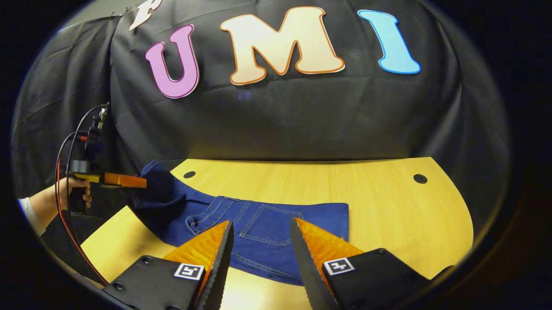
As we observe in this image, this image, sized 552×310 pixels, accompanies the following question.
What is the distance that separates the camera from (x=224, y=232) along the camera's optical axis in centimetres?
11.9

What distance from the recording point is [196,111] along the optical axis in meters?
0.583

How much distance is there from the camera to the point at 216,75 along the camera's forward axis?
1.596 feet

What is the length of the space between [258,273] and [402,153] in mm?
635

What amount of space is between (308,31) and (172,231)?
76.4 cm

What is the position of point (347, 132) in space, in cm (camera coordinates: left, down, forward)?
(-24.4, -8.3, 52.6)

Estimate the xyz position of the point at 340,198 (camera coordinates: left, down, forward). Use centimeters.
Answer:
(-18.0, 13.7, 42.4)

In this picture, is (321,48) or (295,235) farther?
(321,48)

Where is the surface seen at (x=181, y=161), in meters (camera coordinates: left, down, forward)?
(0.491, 0.040, 0.770)

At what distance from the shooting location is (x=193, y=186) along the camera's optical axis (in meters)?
0.582

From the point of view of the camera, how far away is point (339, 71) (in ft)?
1.375

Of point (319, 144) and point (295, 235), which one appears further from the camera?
point (319, 144)

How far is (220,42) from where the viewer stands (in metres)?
0.407

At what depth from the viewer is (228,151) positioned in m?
0.669

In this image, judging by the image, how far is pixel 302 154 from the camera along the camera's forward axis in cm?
61.1

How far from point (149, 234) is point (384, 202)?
690mm

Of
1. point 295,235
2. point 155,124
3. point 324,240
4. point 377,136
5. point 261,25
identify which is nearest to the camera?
point 324,240

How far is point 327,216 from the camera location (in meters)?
0.341

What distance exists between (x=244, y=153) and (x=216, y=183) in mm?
179

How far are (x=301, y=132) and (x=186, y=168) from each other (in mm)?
573

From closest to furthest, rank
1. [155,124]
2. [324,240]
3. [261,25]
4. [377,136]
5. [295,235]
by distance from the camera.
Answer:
[324,240]
[295,235]
[261,25]
[377,136]
[155,124]

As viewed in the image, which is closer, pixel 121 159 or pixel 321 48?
pixel 321 48

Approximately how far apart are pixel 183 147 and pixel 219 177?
0.281 metres
